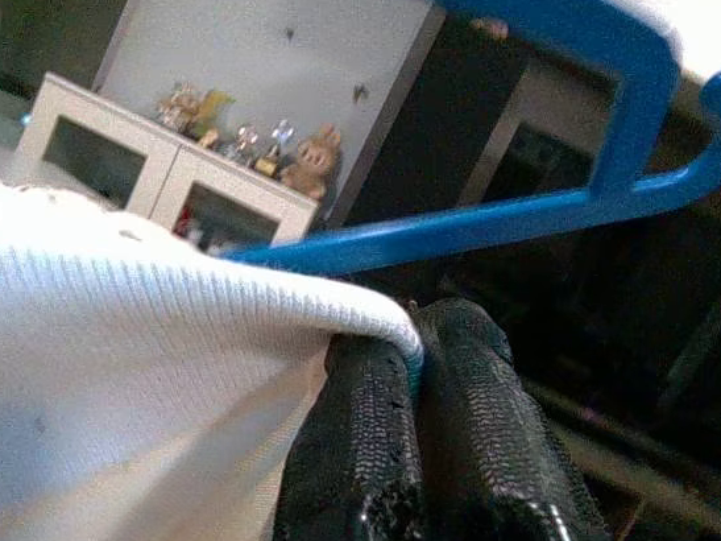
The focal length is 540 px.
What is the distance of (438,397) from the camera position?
0.235ft

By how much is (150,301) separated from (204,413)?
0.03 metres

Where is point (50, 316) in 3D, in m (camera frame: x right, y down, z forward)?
(-0.040, 0.006, 0.068)

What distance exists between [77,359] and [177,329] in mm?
16

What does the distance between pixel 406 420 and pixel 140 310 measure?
3.8 cm

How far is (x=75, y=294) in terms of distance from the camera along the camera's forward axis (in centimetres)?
6.7

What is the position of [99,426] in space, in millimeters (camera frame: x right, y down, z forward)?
(-45, 27, 90)

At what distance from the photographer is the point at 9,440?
0.09 meters

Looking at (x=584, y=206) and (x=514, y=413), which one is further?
(x=584, y=206)

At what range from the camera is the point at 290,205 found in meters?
1.18

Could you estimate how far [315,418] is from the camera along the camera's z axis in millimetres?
67

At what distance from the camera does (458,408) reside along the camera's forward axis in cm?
6.7

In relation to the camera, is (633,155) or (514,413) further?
(633,155)

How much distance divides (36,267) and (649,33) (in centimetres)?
10.1

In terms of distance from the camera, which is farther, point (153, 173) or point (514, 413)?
point (153, 173)

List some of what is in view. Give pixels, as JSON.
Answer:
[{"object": "bright blue plastic hanger", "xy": [558, 209]}]

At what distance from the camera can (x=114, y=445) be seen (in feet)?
0.30

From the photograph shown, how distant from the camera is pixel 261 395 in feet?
0.30
